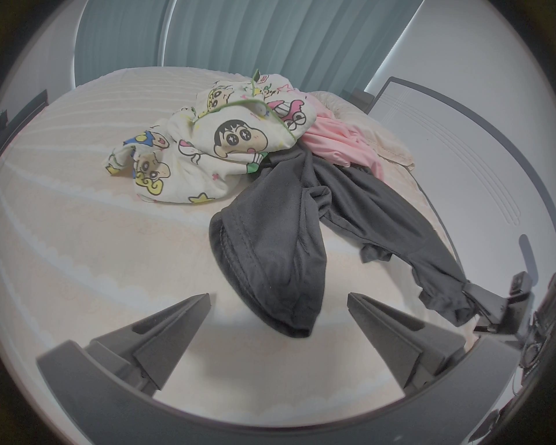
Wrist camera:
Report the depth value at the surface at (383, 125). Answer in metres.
0.710m
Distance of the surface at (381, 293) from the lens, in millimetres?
152mm
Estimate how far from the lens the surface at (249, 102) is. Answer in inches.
4.9in
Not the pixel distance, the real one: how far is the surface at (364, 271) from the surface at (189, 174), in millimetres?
217mm
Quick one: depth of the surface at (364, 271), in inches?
6.4in
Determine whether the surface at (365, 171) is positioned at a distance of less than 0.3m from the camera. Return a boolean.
True
